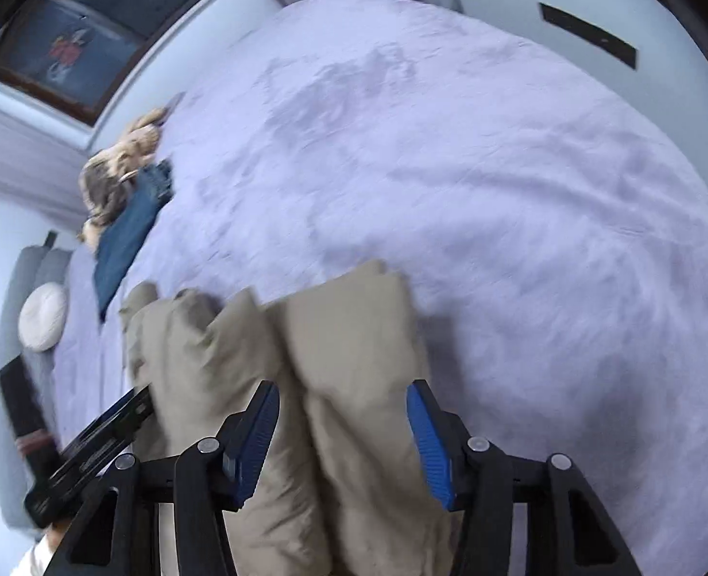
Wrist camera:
Prompt: Please compare point (327, 271) and point (545, 177) and say which is nearer to the camera.
Response: Point (545, 177)

Prompt: From where the camera is, is point (430, 301) the more distant one compared to point (93, 237)?
Response: No

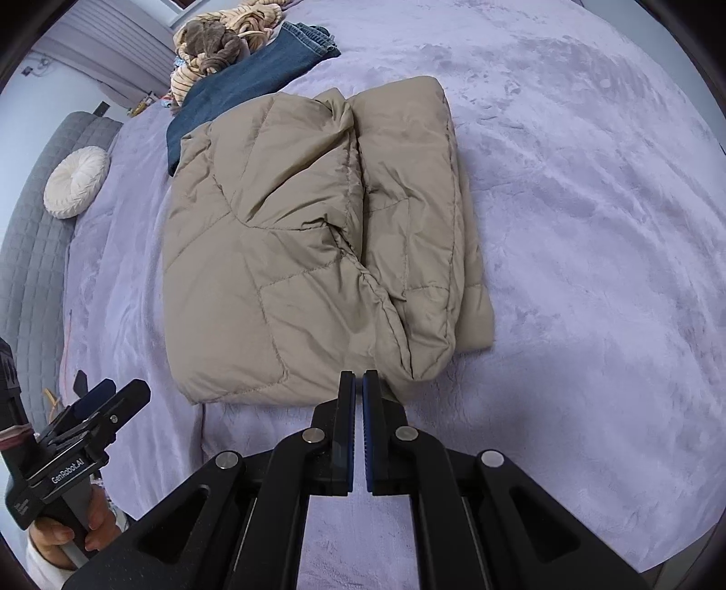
Prompt: Please compare point (566, 273) and point (254, 434) and say which is nearer to the camera.
Response: Point (566, 273)

Prompt: From where the camera is, is point (569, 417) the more distant one compared to point (169, 233)?
Response: No

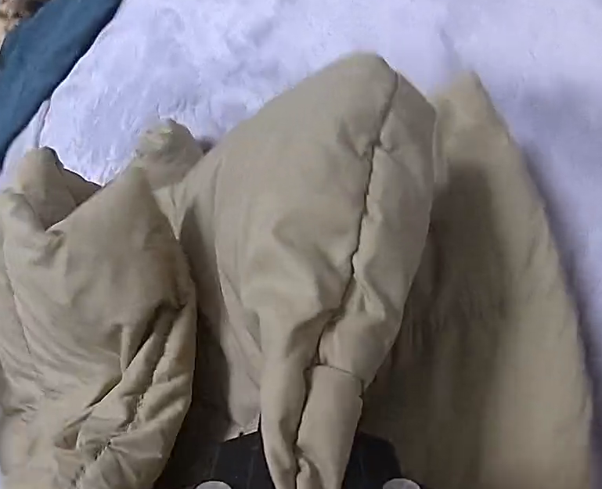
Prompt: Please compare point (509, 298) and point (76, 106) and say which is nearer to the camera.
Response: Point (509, 298)

Prompt: From where the camera is, is point (499, 63) the more distant one compared to point (542, 294)?
Response: Yes

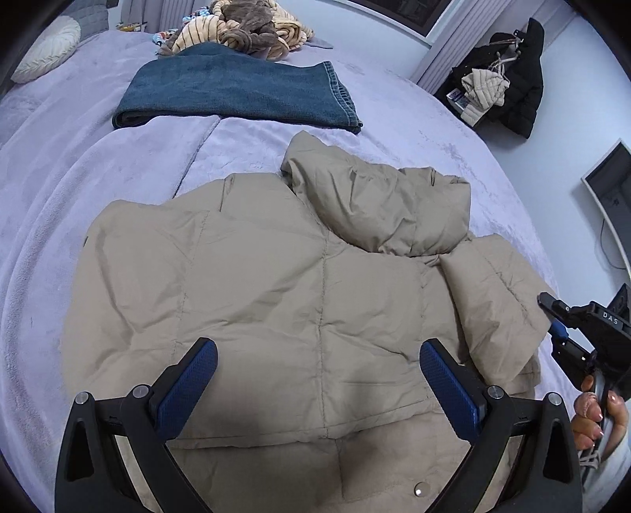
Prompt: Please compare point (377, 296) and point (248, 427) and say which is nearer to the camera.
Response: Point (248, 427)

Prompt: From where the camera is, is point (199, 302) the more distant one compared to point (132, 141)?
Response: No

